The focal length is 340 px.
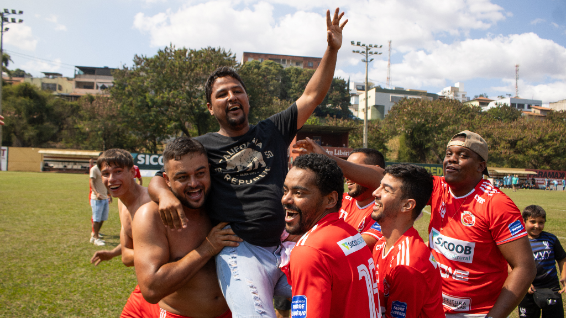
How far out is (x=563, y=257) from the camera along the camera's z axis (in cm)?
462

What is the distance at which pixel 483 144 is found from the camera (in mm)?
3029

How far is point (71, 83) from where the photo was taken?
262 feet

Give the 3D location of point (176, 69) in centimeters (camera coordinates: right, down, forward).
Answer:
(-1232, -1040, 3962)

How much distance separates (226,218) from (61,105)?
2423 inches

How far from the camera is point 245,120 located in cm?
291

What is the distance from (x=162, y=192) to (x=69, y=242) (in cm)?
782

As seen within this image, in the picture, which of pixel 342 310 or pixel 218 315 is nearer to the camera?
pixel 342 310

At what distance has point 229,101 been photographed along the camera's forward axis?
287 centimetres

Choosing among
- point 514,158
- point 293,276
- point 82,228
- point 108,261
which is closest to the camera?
point 293,276

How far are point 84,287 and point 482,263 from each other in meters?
5.88

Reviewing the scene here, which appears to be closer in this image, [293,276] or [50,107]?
[293,276]

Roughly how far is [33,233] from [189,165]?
941 centimetres

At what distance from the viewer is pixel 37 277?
239 inches

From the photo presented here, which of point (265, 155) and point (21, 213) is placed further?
point (21, 213)

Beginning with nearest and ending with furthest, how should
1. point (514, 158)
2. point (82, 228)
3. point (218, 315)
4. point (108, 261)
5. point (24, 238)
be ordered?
1. point (218, 315)
2. point (108, 261)
3. point (24, 238)
4. point (82, 228)
5. point (514, 158)

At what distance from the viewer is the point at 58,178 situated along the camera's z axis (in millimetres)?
29188

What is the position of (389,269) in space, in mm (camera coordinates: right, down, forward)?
(719, 741, 2299)

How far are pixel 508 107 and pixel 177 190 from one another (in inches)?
3122

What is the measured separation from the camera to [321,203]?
2139 millimetres

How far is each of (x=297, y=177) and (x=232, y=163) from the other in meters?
0.80

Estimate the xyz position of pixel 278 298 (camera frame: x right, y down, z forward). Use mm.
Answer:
(-62, 1857, 4535)

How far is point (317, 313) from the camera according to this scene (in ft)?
5.50
